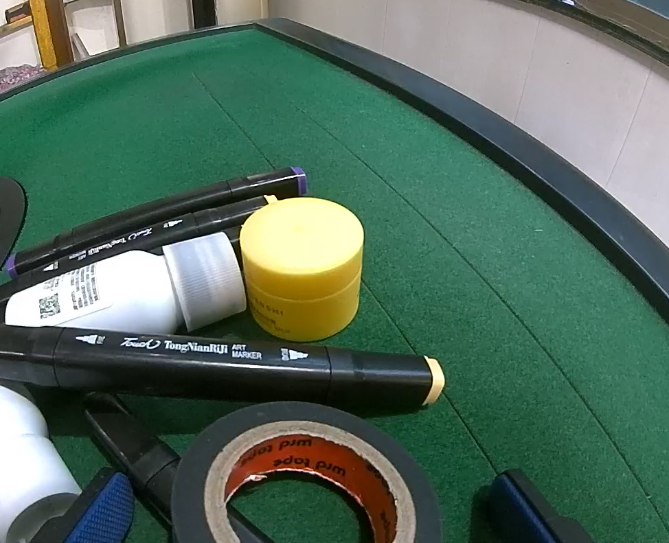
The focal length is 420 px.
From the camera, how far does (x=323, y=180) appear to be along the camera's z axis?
0.219 meters

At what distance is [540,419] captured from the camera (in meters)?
0.124

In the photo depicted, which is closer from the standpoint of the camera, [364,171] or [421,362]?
[421,362]

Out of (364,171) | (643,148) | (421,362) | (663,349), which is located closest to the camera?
(421,362)

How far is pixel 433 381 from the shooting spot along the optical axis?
0.389 ft

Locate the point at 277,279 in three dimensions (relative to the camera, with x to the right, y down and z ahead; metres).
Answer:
(-0.016, 0.002, 0.123)

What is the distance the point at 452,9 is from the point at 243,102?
102.2cm

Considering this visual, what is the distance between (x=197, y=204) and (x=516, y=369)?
0.144m

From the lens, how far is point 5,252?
0.177 meters

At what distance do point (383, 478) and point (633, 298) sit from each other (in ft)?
0.537

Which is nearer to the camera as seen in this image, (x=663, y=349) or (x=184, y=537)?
(x=184, y=537)

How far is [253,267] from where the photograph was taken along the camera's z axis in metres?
0.125

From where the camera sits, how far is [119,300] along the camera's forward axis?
0.114 meters

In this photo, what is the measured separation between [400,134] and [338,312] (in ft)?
0.568

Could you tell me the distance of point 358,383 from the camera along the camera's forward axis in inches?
4.41

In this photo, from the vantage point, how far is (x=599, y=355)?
5.68 inches

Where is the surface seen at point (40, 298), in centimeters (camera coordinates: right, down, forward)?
(-9.0, 0.4, 10.8)

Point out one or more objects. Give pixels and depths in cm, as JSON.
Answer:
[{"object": "black tape roll", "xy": [308, 517], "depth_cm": 9.9}, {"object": "black art marker", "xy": [205, 366], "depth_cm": 10.2}, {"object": "yellow jar", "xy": [301, 270], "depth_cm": 12.2}, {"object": "green felt table", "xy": [487, 297], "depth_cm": 16.2}]
